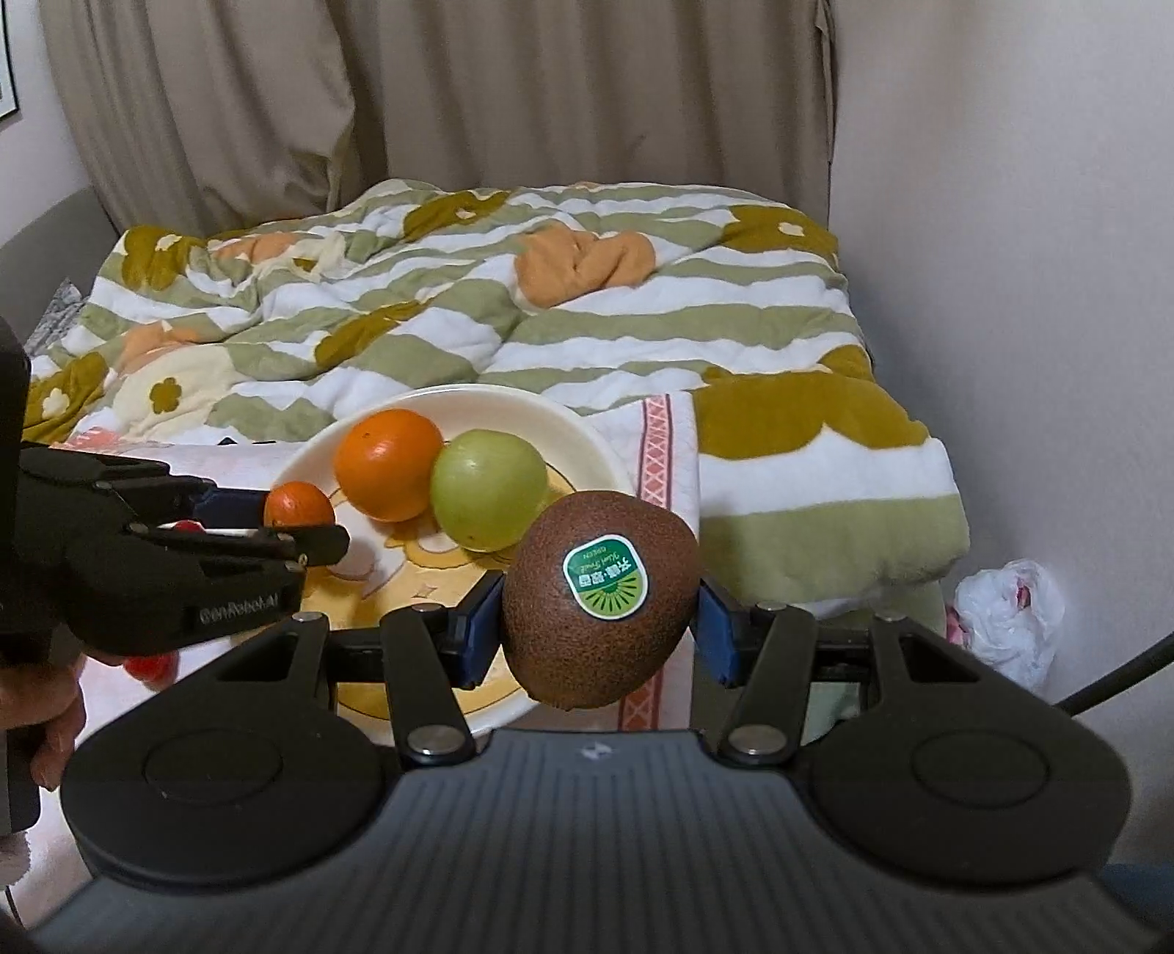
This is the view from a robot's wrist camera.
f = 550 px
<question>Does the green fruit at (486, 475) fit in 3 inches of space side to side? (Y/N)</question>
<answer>Y</answer>
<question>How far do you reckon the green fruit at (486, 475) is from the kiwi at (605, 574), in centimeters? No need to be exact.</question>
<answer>Around 13 centimeters, point to point.</answer>
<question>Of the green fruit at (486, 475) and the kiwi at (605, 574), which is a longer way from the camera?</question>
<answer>The green fruit lies farther out.</answer>
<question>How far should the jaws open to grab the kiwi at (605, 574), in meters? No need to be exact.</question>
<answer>Approximately 0.04 meters.</answer>
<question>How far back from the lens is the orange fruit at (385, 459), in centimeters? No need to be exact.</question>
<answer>Roughly 25 centimeters from the viewpoint.</answer>
